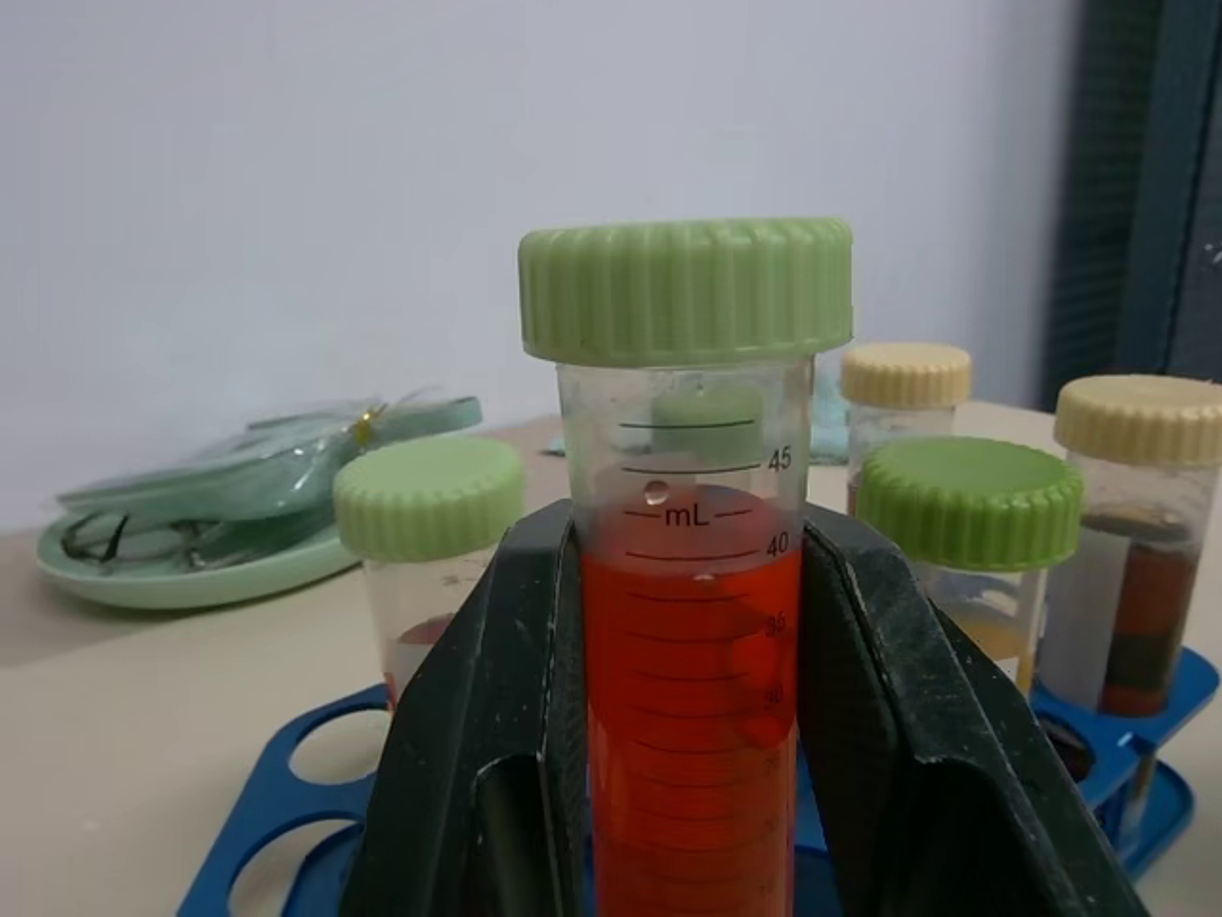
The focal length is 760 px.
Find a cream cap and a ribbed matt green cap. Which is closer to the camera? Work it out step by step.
Cream cap: at (1159, 421), depth ≈ 15.7 cm
Ribbed matt green cap: at (426, 497), depth ≈ 13.6 cm
Compare the depths: 13.6 < 15.7
Closer to the camera: ribbed matt green cap
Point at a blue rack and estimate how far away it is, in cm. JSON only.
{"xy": [277, 801], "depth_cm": 16.7}
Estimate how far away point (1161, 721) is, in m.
0.168
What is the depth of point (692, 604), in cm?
7.8
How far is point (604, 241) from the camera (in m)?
0.067
